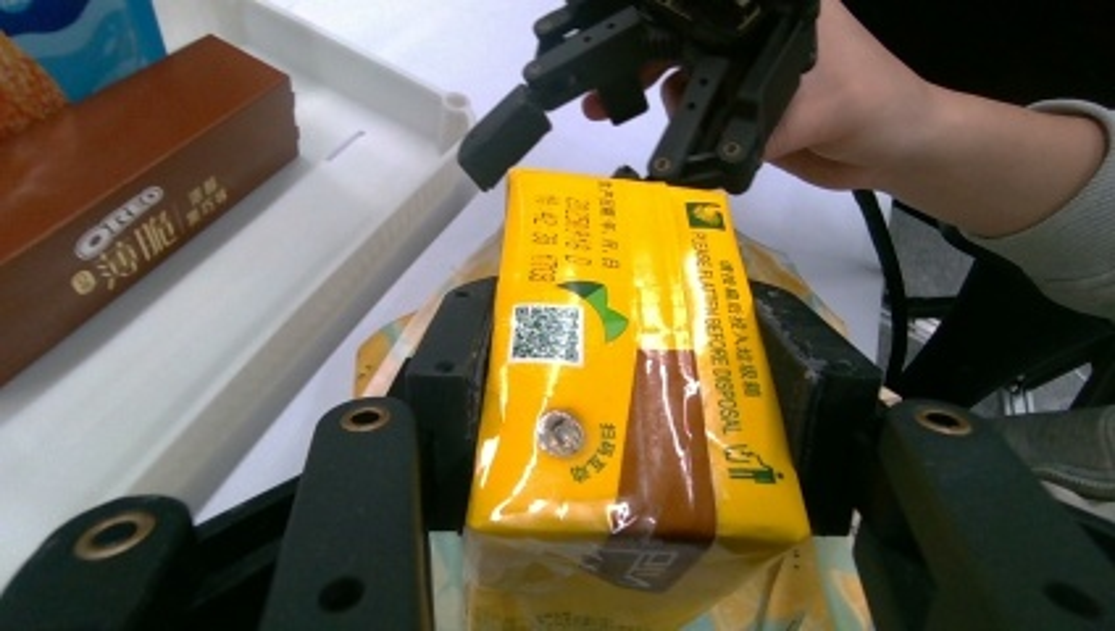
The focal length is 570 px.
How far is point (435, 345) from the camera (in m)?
0.081
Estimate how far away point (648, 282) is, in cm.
9.3
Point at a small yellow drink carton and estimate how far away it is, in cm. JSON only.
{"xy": [637, 511], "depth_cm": 7.0}
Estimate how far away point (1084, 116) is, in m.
0.283
